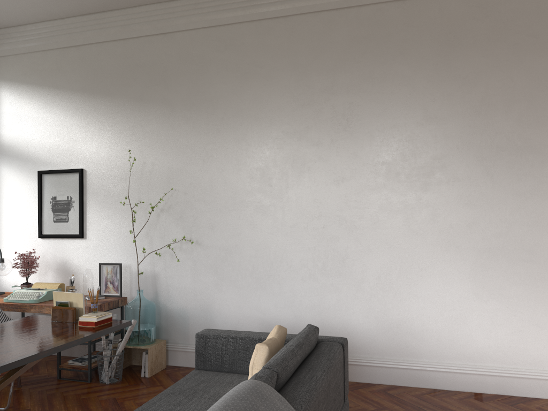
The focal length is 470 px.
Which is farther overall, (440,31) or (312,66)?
(312,66)

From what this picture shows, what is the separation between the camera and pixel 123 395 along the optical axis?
4.28 metres

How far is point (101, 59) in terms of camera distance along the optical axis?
550 centimetres

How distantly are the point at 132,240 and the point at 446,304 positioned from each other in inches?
133

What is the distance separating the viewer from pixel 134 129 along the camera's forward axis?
5.36m

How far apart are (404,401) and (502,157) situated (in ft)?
7.60

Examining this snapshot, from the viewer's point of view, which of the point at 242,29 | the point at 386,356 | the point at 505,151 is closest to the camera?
the point at 505,151

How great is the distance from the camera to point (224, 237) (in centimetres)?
503

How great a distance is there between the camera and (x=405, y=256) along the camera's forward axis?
14.7ft

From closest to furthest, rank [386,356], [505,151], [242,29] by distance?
[505,151] → [386,356] → [242,29]

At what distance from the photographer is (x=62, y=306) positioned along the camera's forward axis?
3.93 metres

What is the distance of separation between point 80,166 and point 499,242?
457 cm

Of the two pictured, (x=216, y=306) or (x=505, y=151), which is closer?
(x=505, y=151)

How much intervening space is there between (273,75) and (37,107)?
299cm

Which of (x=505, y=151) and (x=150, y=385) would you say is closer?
(x=505, y=151)

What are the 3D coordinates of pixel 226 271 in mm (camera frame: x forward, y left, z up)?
(5023, 501, -590)

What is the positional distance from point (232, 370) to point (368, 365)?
1.47 meters

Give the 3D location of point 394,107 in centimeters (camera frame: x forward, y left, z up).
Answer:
(453, -115, 103)

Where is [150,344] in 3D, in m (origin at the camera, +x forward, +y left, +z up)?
(4.91, 1.28, -1.33)

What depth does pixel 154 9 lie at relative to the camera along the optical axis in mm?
5271

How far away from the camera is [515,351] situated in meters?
4.21

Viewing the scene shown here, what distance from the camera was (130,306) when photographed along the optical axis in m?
4.87

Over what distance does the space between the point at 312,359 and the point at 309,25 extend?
3308 millimetres
